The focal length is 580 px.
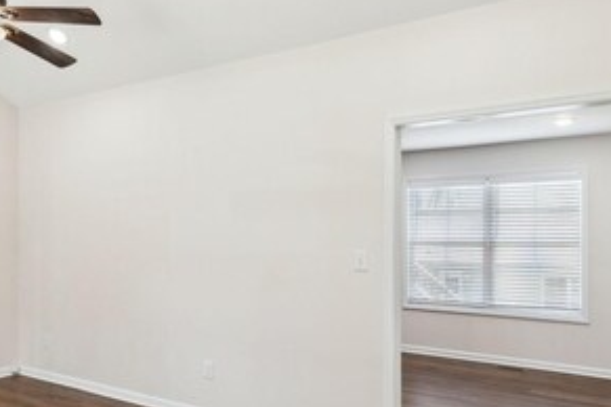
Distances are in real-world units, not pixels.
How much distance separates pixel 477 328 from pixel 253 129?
4.10 m

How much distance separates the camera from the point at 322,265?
148 inches

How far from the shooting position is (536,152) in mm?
6816

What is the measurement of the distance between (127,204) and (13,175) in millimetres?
1531

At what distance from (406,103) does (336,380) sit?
172 cm

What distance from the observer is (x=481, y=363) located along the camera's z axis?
22.1 ft

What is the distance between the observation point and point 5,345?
509cm

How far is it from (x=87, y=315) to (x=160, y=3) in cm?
268

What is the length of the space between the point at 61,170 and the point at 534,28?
3802mm

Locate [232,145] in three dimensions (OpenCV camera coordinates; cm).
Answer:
(-55, -40, 416)

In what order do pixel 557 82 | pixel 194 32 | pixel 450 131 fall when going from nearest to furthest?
pixel 557 82 < pixel 194 32 < pixel 450 131

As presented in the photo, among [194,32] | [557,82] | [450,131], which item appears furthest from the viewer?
[450,131]

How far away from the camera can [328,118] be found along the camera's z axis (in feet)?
12.5

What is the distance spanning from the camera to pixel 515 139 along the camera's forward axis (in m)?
6.78

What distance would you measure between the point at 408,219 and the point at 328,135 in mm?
3869

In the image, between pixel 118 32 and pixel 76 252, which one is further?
pixel 76 252

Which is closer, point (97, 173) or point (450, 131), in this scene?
point (97, 173)

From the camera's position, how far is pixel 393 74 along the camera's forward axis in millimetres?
3625

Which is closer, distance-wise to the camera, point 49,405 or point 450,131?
point 49,405

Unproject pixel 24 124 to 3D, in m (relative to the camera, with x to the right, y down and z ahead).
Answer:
(-2.74, -0.77, 5.32)

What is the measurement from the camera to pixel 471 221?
281 inches

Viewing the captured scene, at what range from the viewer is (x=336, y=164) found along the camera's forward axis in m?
3.77

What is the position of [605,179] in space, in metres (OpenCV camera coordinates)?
(2.86, -0.20, 6.47)
